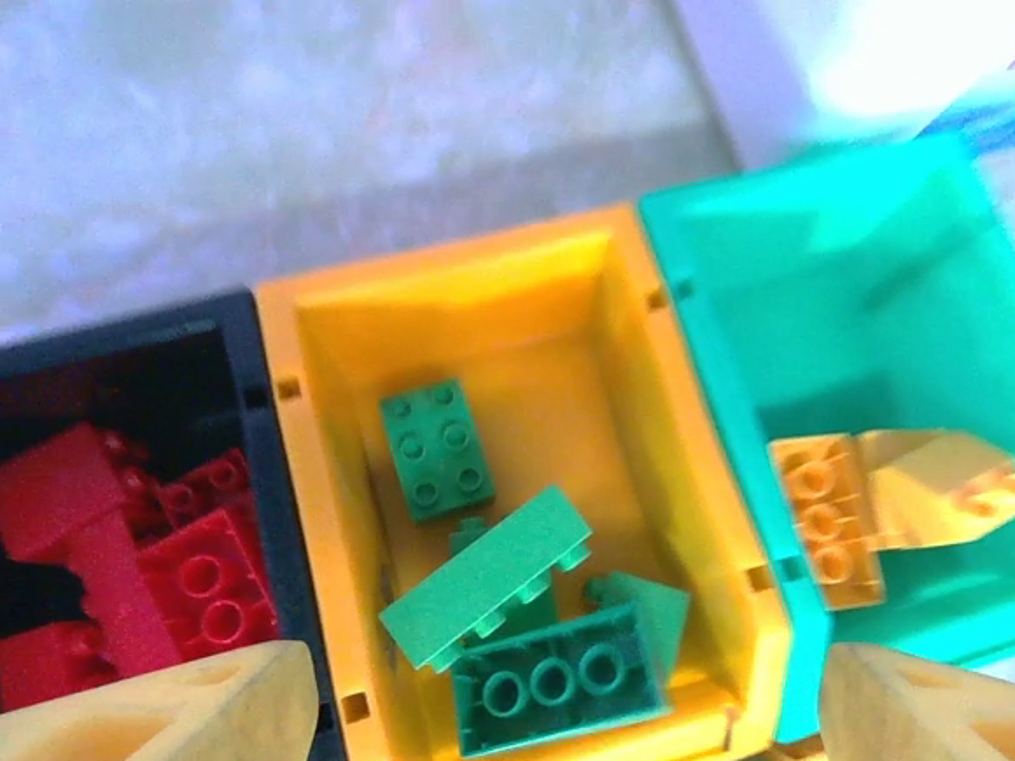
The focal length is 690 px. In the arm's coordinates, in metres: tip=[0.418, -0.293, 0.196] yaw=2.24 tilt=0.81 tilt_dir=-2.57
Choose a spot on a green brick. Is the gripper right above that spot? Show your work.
Green brick: at (571, 677)
Spot straight below the gripper: (525, 631)
Gap right in the image ≈ 0.015 m
Gap up in the image ≈ -0.013 m
Image right, in the arm's axes = (cos(yaw), sin(yaw)) = (cos(2.24), sin(2.24)) = (-0.620, 0.784)
Image up, in the arm's axes = (-sin(yaw), cos(yaw)) = (-0.784, -0.620)
Move = gap right * image right + gap up * image up = 0.015 * (-0.620, 0.784) + (-0.013) * (-0.784, -0.620) = (0.001, 0.020) m
Target = tip + move = (0.418, -0.293) + (0.001, 0.020) = (0.419, -0.273) m
Distance to move = sqrt(0.001^2 + 0.020^2) = 0.02002 m
Lined up (within 0.02 m)? 0.02002 >= 0.02, so no
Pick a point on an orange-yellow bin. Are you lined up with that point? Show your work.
Orange-yellow bin: at (548, 315)
Spot straight below the gripper: (525, 631)
Gap right in the image ≈ 0.006 m
Gap up in the image ≈ 0.116 m
Image right, in the arm's axes = (cos(yaw), sin(yaw)) = (cos(2.24), sin(2.24)) = (-0.620, 0.784)
Image up, in the arm's axes = (-sin(yaw), cos(yaw)) = (-0.784, -0.620)
Move = gap right * image right + gap up * image up = 0.006 * (-0.620, 0.784) + 0.116 * (-0.784, -0.620) = (-0.095, -0.067) m
Target = tip + move = (0.418, -0.293) + (-0.095, -0.067) = (0.323, -0.360) m
Distance to move = sqrt((-0.095)^2 + (-0.067)^2) = 0.116 m
Lined up (within 0.02 m)? 0.116 >= 0.02, so no
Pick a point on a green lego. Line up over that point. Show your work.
Green lego: at (427, 420)
Spot straight below the gripper: (525, 631)
Gap right in the image ≈ -0.037 m
Gap up in the image ≈ 0.074 m
Image right, in the arm's axes = (cos(yaw), sin(yaw)) = (cos(2.24), sin(2.24)) = (-0.620, 0.784)
Image up, in the arm's axes = (-sin(yaw), cos(yaw)) = (-0.784, -0.620)
Move = gap right * image right + gap up * image up = -0.037 * (-0.620, 0.784) + 0.074 * (-0.784, -0.620) = (-0.035, -0.075) m
Target = tip + move = (0.418, -0.293) + (-0.035, -0.075) = (0.383, -0.368) m
Distance to move = sqrt((-0.035)^2 + (-0.075)^2) = 0.083 m
Lined up before moving (within 0.02 m)? 0.083 >= 0.02, so no
